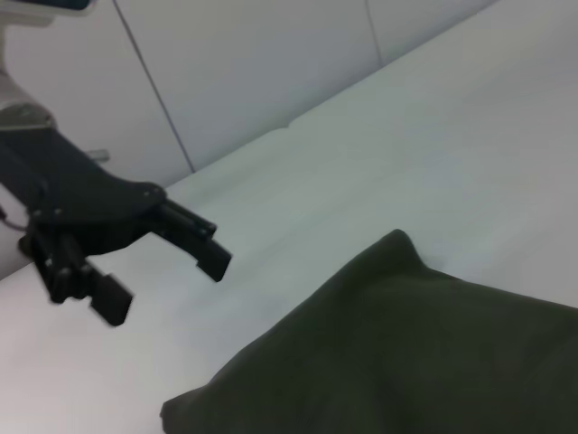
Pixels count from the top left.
Between the point at (284, 58) and the point at (397, 268), the one more in the foreground is the point at (397, 268).
Between the point at (539, 319) and the point at (226, 375), the one more in the foreground is the point at (539, 319).
Between the point at (421, 106) and the point at (283, 386), the one more in the foreground is the point at (283, 386).
A straight line from the point at (283, 386) to the point at (539, 319) would be 176 mm long.
The point at (226, 375) and the point at (242, 22) are 569 mm apart.
